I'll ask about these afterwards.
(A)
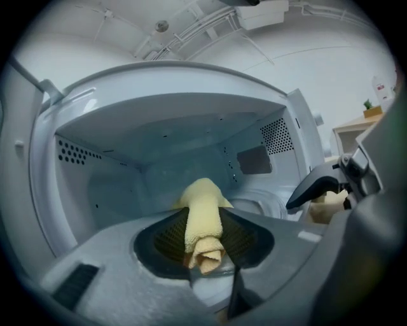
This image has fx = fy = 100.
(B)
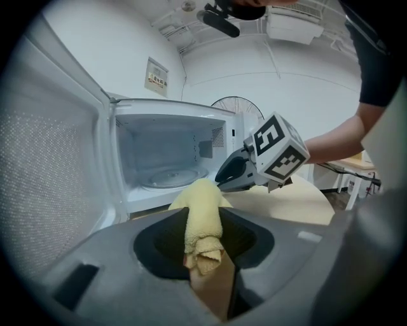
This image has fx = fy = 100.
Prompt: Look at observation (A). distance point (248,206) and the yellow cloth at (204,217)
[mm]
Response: around 166 millimeters

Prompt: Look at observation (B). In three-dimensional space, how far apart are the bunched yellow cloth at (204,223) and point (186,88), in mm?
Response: around 2227 millimeters

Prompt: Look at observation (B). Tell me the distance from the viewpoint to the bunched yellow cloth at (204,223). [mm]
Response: around 76 millimeters

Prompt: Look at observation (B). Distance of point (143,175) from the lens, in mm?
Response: around 346 millimeters

